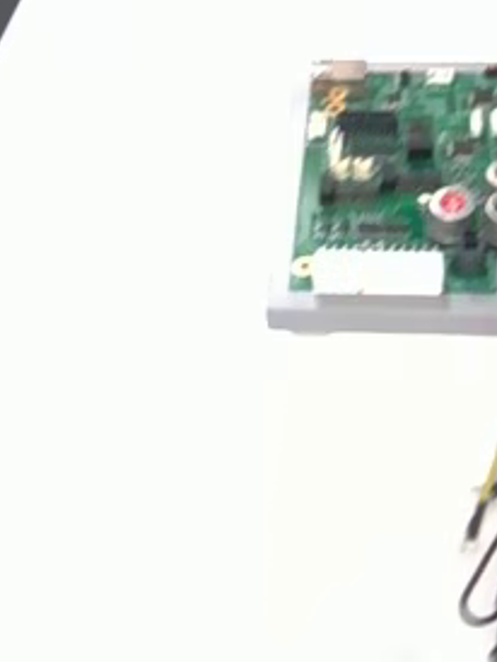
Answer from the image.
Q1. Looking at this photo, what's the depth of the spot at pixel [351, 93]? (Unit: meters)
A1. 0.46 m

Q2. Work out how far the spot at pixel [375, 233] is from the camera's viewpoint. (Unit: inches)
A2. 16 in

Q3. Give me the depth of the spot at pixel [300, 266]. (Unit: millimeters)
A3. 392 mm

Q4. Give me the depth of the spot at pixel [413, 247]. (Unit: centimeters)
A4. 39 cm

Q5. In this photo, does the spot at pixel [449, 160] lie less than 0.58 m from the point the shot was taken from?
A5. yes

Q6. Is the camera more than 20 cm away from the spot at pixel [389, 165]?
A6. yes

